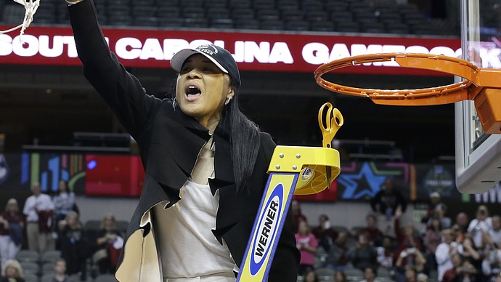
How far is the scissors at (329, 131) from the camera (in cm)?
324.6
